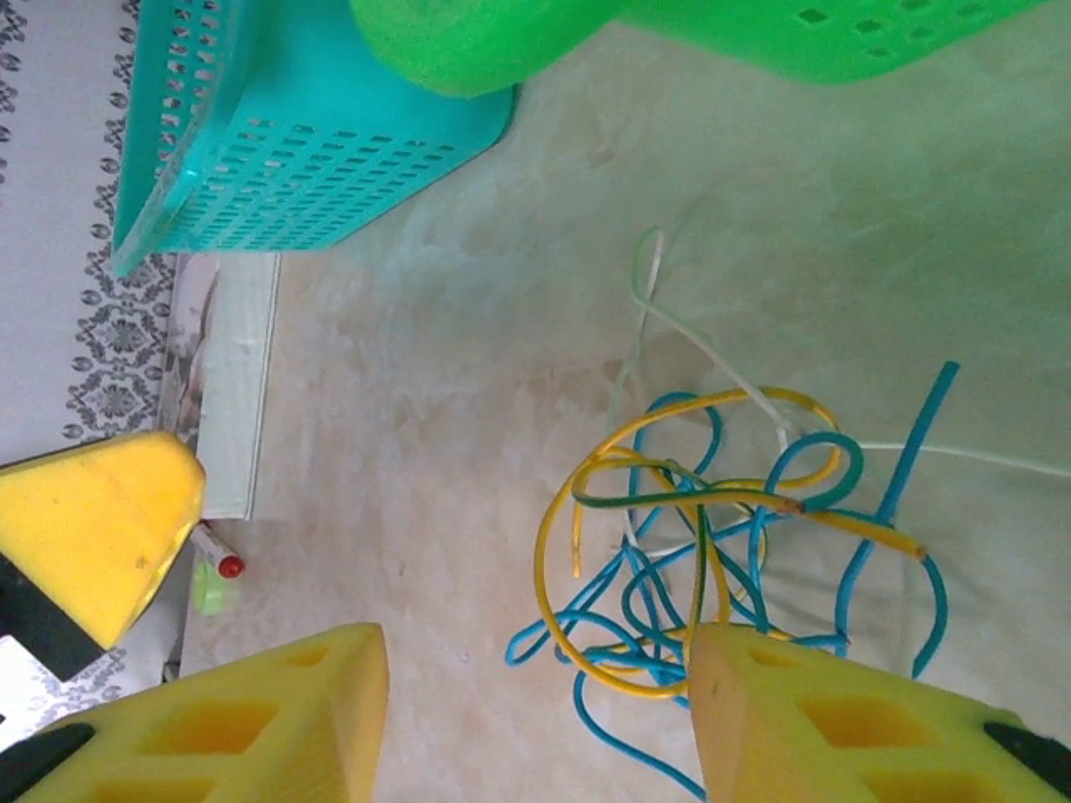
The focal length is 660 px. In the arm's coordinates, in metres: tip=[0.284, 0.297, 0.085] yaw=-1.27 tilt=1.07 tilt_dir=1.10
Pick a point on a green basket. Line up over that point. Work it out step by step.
Green basket: pixel (466, 49)
Spot straight below the gripper: (818, 619)
Gap right in the picture ~ 0.013 m (as if seen from straight overhead; perspective puts the point's pixel left of the landing spot)
Gap up in the picture ~ 0.080 m
Picture right, in the arm's axes = (cos(yaw), sin(yaw)) = (cos(-1.27), sin(-1.27)) = (0.296, -0.955)
Picture up, in the arm's axes = (-sin(yaw), cos(yaw)) = (0.955, 0.296)
Move = gap right * picture right + gap up * picture up = 0.013 * (0.296, -0.955) + 0.080 * (0.955, 0.296) = (0.080, 0.011) m
New position = tip + move = (0.284, 0.297) + (0.080, 0.011) = (0.364, 0.308) m
Length of the move = sqrt(0.080**2 + 0.011**2) = 0.081 m
Lined up before the move (within 0.02 m)? 0.081 >= 0.02, so no
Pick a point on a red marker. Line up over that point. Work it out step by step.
Red marker: pixel (218, 552)
Spot straight below the gripper: (818, 619)
Gap right in the picture ~ -0.435 m
Gap up in the picture ~ 0.010 m
Picture right, in the arm's axes = (cos(yaw), sin(yaw)) = (cos(-1.27), sin(-1.27)) = (0.296, -0.955)
Picture up, in the arm's axes = (-sin(yaw), cos(yaw)) = (0.955, 0.296)
Move = gap right * picture right + gap up * picture up = -0.435 * (0.296, -0.955) + 0.010 * (0.955, 0.296) = (-0.119, 0.418) m
New position = tip + move = (0.284, 0.297) + (-0.119, 0.418) = (0.165, 0.715) m
Length of the move = sqrt((-0.119)**2 + 0.418**2) = 0.435 m
Lined up before the move (within 0.02 m)? 0.435 >= 0.02, so no
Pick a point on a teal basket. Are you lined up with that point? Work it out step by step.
Teal basket: pixel (273, 138)
Spot straight below the gripper: (818, 619)
Gap right in the picture ~ -0.123 m
Gap up in the picture ~ 0.144 m
Picture right, in the arm's axes = (cos(yaw), sin(yaw)) = (cos(-1.27), sin(-1.27)) = (0.296, -0.955)
Picture up, in the arm's axes = (-sin(yaw), cos(yaw)) = (0.955, 0.296)
Move = gap right * picture right + gap up * picture up = -0.123 * (0.296, -0.955) + 0.144 * (0.955, 0.296) = (0.101, 0.160) m
New position = tip + move = (0.284, 0.297) + (0.101, 0.160) = (0.385, 0.457) m
Length of the move = sqrt(0.101**2 + 0.160**2) = 0.189 m
Lined up (within 0.02 m)? 0.189 >= 0.02, so no
